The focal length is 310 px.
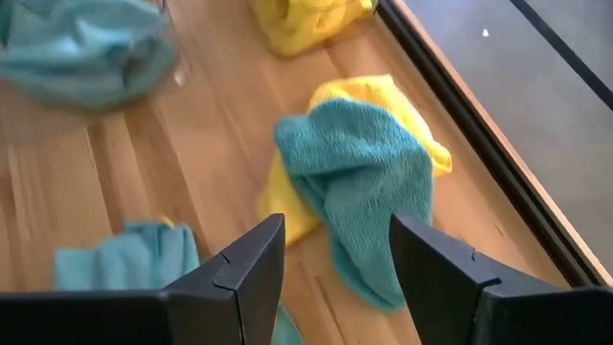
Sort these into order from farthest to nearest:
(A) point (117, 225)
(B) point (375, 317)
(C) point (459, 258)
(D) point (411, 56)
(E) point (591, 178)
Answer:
(E) point (591, 178), (D) point (411, 56), (A) point (117, 225), (B) point (375, 317), (C) point (459, 258)

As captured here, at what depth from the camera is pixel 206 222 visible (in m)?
0.331

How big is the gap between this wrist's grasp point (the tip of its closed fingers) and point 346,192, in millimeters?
179

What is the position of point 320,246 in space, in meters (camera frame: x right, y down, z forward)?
(0.008, 0.077, 0.324)

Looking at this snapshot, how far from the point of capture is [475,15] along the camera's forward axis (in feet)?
5.178

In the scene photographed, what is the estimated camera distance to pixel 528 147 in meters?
1.322

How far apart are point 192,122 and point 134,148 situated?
0.238 ft

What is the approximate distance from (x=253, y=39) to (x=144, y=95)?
159 mm

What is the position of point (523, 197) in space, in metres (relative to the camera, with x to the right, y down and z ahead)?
(0.226, 0.027, 0.331)

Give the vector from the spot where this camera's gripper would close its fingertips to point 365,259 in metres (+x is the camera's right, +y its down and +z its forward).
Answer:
(0.037, 0.060, 0.172)

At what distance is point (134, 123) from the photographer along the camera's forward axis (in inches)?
14.64

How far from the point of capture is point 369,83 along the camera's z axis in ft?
1.208

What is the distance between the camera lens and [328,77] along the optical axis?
398 millimetres

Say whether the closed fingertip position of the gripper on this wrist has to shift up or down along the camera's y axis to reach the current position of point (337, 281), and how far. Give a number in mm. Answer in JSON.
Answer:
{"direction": "down", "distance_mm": 91}

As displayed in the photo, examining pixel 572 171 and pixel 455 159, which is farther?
pixel 572 171

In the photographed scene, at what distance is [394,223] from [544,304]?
58 millimetres

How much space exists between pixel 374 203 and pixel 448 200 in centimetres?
10.7

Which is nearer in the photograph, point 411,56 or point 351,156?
point 351,156

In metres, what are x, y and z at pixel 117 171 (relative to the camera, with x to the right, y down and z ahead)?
(-0.223, -0.002, 0.350)

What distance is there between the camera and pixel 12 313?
0.113 ft

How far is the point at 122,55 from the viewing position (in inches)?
13.12

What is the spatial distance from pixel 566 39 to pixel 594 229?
958 mm

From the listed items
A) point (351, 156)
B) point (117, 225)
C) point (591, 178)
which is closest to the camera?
point (351, 156)

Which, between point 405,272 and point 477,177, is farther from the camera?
point 477,177

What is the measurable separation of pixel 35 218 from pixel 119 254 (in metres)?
0.156

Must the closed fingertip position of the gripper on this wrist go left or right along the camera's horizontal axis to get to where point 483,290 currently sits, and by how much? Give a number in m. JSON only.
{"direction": "right", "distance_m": 0.022}

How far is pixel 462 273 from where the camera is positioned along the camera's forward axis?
0.213 ft
